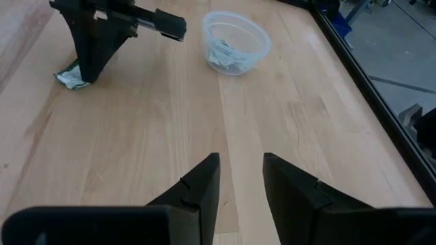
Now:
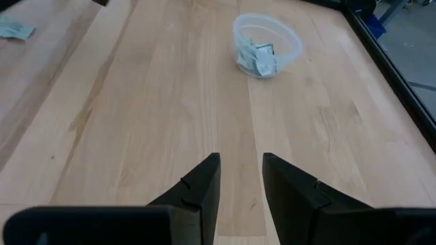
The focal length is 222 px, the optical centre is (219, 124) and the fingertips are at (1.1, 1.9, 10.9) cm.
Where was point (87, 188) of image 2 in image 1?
[48, 195]
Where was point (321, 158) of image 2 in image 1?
[292, 152]
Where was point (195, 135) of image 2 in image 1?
[165, 135]
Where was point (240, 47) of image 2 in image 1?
[210, 45]
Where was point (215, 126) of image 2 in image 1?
[186, 125]
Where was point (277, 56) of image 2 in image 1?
[248, 54]
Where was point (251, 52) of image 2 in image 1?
[221, 50]
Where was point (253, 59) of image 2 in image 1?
[224, 57]
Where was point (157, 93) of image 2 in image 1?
[124, 93]
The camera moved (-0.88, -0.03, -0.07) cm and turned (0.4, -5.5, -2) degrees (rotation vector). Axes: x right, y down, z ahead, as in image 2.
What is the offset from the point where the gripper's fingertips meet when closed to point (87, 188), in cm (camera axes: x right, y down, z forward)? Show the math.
In image 1: (48, 195)
Lens distortion: small
With the camera's turn undone = (48, 195) rotated by (-0.4, 5.5, 2) degrees = (77, 187)
Shift in x = 77 - 87 = -10 px
Pixels from centre = 77 - 219 = -142 px
Depth = (focal length * move right - pixels from centre * move ahead) / shift = (222 * (-0.88) - (-142) * (-0.07)) / (-10) = (-195.36 - 9.94) / (-10) = -205.3 / (-10) = 20.5 cm
Right of the camera ≈ -12.4 cm
Down from the camera ≈ 6.0 cm
Offset = (right, down, depth) - fingertips = (-12.4, 6.0, 20.5) - (1.1, 1.9, 10.9) = (-13.5, 4.1, 9.6) cm
Between the fingers? no
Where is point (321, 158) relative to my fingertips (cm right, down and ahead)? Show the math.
In image 1: (292, 152)
Lens distortion: small
With the camera's turn undone = (292, 152) rotated by (-0.4, 5.5, 2) degrees = (315, 158)
Shift in x = 315 - 321 = -6 px, too small to triangulate
Depth ≈ 28.3 cm
Right of the camera ≈ 13.1 cm
Down from the camera ≈ 4.5 cm
Offset = (right, down, depth) - fingertips = (13.1, 4.5, 28.3) - (1.1, 1.9, 10.9) = (12.0, 2.6, 17.4) cm
Between the fingers? no
